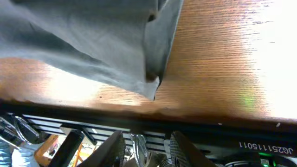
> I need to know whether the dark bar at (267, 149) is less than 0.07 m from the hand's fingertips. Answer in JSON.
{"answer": false}
